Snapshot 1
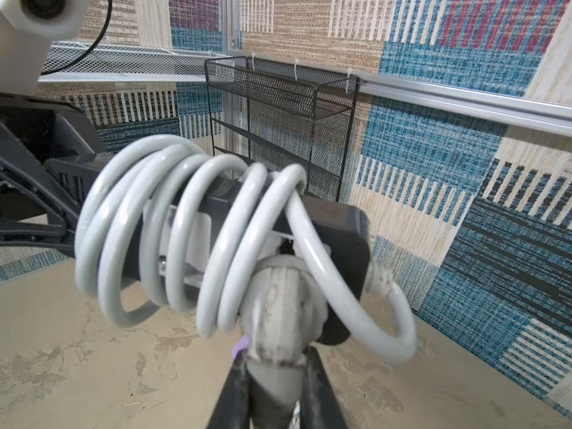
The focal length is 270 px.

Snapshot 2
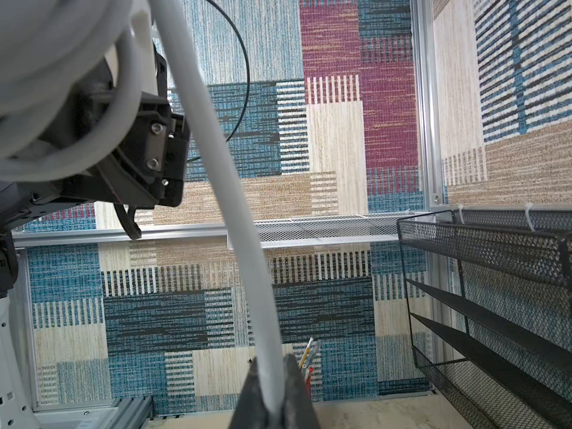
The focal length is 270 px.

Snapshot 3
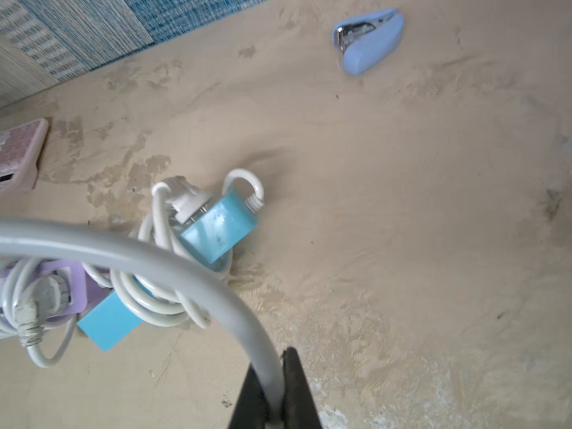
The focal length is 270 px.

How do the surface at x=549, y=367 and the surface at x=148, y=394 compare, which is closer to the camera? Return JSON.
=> {"value": "surface at x=549, y=367"}
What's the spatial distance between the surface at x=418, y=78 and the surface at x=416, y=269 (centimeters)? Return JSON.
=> {"value_cm": 16.1}
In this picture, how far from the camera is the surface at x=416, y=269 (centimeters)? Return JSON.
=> {"value_cm": 20.6}
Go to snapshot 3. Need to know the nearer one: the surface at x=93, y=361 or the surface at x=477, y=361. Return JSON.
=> {"value": "surface at x=477, y=361"}
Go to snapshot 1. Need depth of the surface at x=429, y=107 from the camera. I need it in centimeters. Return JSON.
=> {"value_cm": 46.0}
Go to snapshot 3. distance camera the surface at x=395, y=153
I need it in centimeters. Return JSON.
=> {"value_cm": 23.6}
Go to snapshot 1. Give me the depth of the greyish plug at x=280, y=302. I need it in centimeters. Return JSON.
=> {"value_cm": 8.0}
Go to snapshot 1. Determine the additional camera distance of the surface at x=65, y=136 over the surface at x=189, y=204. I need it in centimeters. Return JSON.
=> {"value_cm": 6.6}
